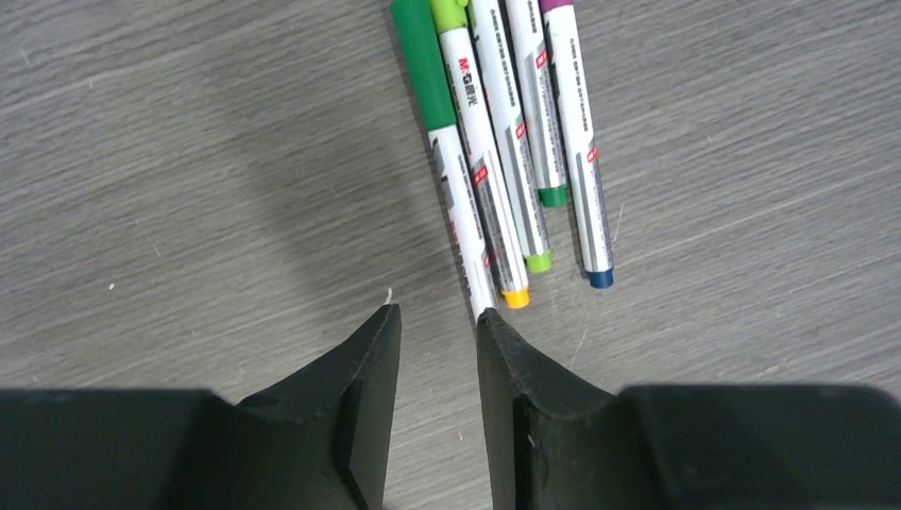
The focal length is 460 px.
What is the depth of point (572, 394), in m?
0.08
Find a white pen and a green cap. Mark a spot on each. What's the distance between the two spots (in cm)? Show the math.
White pen: at (561, 29), depth ≈ 14.9 cm
Green cap: at (421, 29), depth ≈ 14.4 cm
Offset across the image ≈ 4.6 cm
Depth offset = 14.9 − 14.4 = 0.5 cm
Distance = √(offset across the image² + depth offset²) = √(4.6² + 0.5²) = 4.6 cm
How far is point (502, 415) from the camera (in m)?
0.08
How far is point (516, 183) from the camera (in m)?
0.16
